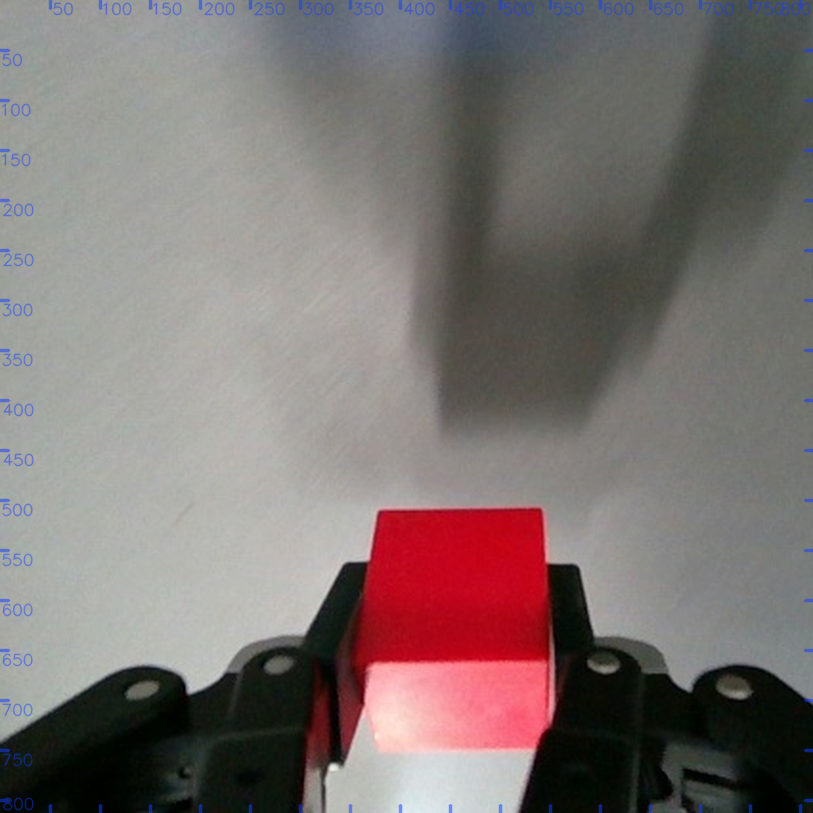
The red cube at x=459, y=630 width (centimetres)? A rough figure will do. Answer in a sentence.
A gripper closing on the red cube at x=459, y=630 needs an opening of about 3cm.
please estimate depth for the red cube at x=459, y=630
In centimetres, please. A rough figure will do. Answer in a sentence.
Along the camera's viewing axis, the red cube at x=459, y=630 is 13cm out.
